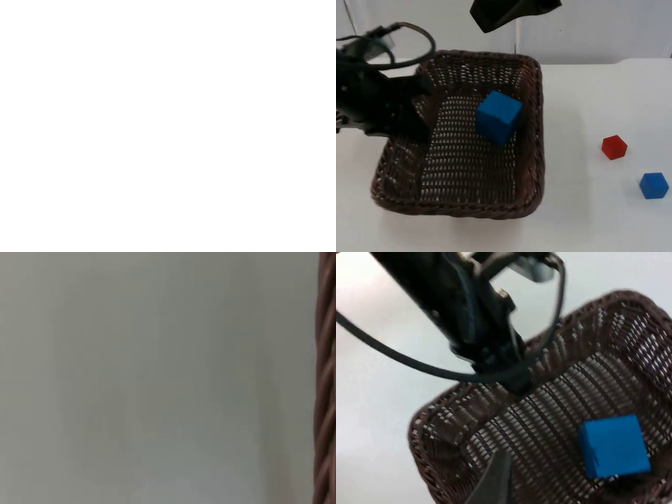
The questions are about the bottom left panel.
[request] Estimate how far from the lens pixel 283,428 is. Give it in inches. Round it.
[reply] 9 in
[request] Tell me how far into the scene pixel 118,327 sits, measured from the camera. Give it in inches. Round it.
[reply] 8 in
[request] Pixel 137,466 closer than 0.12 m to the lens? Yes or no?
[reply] no
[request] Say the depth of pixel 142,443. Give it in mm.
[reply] 211 mm
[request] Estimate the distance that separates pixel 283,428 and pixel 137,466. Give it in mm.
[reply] 70 mm
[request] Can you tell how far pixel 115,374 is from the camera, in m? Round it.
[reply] 0.21 m
